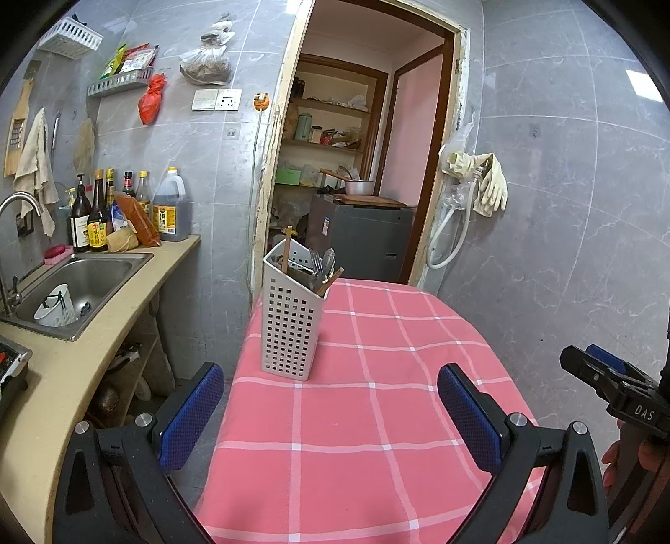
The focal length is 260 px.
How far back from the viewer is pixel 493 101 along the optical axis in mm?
713

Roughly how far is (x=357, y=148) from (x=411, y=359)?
6.889 feet

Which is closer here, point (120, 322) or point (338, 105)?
point (120, 322)

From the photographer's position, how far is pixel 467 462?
0.23 meters

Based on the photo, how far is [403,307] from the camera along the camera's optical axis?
23.28 inches

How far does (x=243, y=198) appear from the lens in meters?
0.83

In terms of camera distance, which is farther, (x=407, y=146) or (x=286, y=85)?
(x=407, y=146)

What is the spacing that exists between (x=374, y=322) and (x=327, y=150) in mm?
1969

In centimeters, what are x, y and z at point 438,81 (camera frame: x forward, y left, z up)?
(107.9, -65.6, 128.5)

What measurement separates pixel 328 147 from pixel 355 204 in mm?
1034

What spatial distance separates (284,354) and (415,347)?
10.13 inches

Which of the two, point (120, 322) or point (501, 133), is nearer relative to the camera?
point (120, 322)

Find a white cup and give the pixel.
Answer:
[55,308]

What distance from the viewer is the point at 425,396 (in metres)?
0.35

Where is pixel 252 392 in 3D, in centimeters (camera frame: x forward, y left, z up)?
(30.8, 10.3, -13.2)

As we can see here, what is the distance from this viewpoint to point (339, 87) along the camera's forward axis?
1.73 metres

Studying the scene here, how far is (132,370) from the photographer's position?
0.64 metres

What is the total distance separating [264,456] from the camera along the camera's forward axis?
22.4cm
